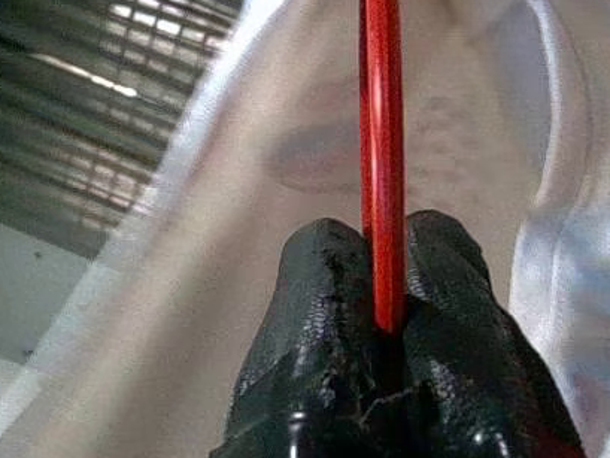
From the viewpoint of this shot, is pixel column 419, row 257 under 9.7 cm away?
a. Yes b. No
a
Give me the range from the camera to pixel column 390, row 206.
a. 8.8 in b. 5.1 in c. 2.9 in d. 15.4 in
c
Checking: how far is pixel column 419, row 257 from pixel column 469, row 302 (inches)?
0.4 in.
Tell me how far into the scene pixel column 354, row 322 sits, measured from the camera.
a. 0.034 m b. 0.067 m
b
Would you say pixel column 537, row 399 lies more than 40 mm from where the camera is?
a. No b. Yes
b
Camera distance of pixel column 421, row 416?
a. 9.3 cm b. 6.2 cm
b
